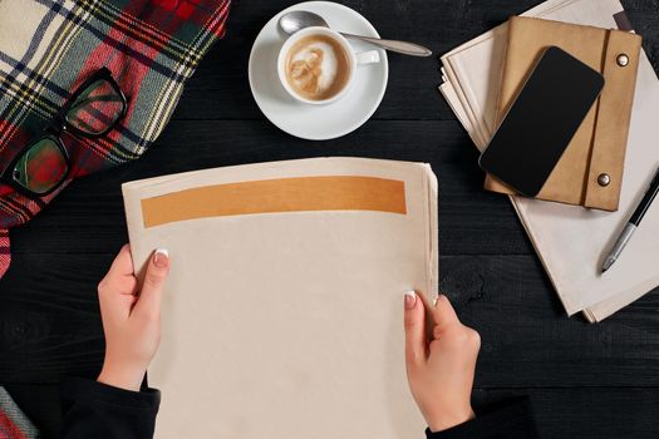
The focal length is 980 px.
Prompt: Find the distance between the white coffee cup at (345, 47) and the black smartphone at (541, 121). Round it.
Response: My estimate is 8 inches.

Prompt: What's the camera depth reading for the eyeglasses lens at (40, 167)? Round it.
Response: Somewhere near 36 inches.

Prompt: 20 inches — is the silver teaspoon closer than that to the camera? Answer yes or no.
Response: no

